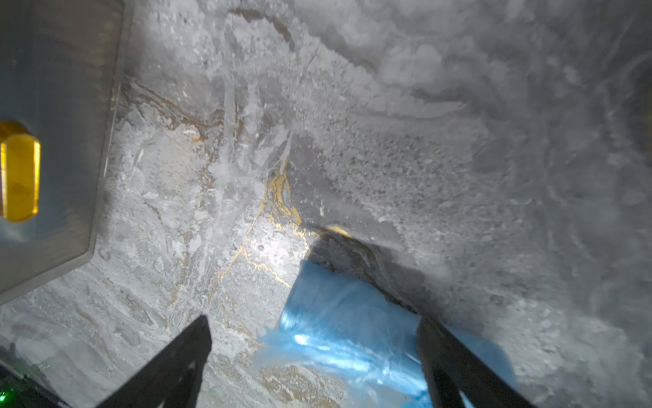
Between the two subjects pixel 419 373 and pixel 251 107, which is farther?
pixel 251 107

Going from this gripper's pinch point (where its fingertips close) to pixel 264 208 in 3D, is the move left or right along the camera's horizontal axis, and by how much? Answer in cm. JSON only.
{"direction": "left", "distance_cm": 3.1}

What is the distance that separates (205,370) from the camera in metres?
0.189

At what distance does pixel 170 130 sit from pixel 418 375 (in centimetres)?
17.8

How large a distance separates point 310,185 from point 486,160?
0.080 m

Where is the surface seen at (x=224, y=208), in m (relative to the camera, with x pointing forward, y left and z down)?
(0.144, 0.058, 0.005)

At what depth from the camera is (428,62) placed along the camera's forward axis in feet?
0.312

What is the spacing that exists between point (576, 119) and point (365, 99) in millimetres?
80

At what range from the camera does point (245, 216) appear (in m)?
0.140

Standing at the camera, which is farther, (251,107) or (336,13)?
(251,107)

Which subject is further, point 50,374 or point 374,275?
point 50,374

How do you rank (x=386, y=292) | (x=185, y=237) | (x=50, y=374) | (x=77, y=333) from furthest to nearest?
1. (x=50, y=374)
2. (x=77, y=333)
3. (x=185, y=237)
4. (x=386, y=292)

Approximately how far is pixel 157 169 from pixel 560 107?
0.210 m

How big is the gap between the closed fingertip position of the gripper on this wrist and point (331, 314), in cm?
1.2

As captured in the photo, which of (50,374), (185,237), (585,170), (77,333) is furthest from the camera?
(50,374)

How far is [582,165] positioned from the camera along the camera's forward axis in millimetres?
88

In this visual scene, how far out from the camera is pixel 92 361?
245 millimetres

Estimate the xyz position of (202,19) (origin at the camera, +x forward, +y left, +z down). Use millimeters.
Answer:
(119, 59, -88)

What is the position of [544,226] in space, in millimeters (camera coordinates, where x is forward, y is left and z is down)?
(96, -97, 11)

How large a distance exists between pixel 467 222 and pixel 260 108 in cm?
11.4

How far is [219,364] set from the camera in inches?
7.17

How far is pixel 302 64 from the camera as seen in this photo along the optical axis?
0.110m

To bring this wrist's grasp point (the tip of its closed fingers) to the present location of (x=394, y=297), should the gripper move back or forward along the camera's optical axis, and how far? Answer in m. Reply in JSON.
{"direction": "forward", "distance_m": 0.028}

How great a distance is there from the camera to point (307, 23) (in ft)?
0.345

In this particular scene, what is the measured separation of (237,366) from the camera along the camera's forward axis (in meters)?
0.176

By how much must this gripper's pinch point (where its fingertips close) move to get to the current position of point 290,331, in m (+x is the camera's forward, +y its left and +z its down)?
(0.012, 0.013, 0.007)

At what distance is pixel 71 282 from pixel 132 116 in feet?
0.606
